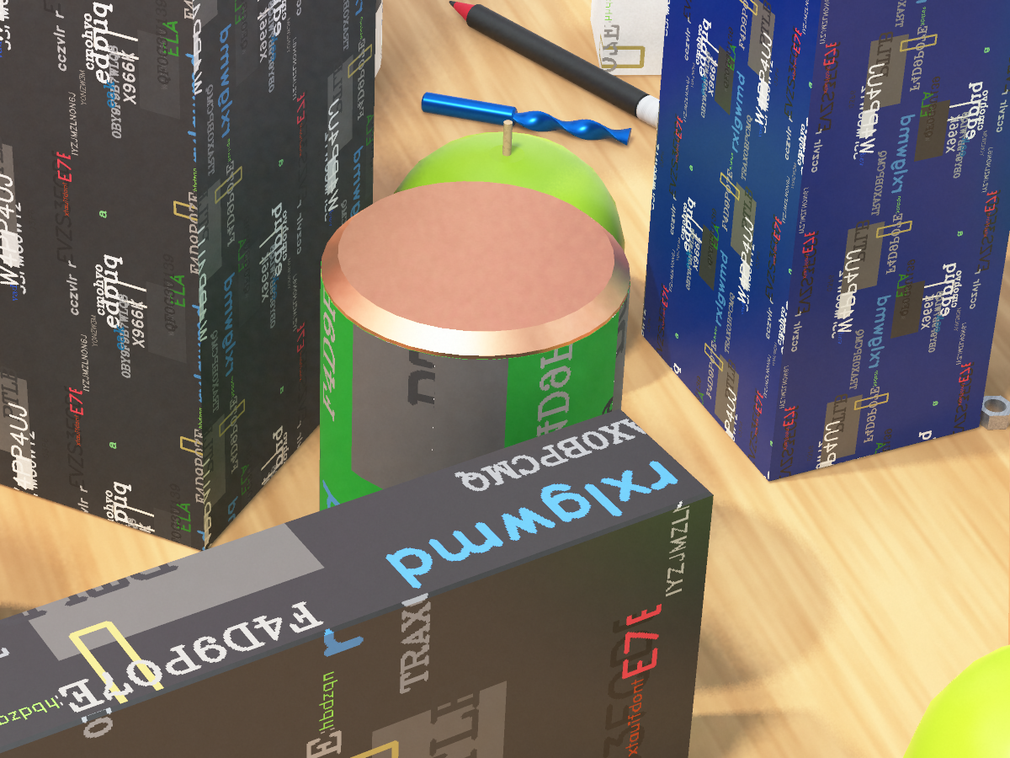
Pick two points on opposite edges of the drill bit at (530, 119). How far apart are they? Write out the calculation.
Real span ≈ 6.9 cm
Edges: (422, 101), (629, 136)
Apparent span = √((629 - 422)² + (136 - 101)²) = 210 px
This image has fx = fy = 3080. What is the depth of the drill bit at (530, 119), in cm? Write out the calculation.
Depth = focal length × real span / apparent span = 3080 × 6.9 / 210 = 101.2 cm
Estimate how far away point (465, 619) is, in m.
0.660
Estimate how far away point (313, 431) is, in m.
0.859
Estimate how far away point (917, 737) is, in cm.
68.6
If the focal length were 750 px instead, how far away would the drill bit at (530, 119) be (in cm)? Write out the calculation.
Depth = focal length × real span / apparent span = 750 × 6.9 / 210 = 24.6 cm
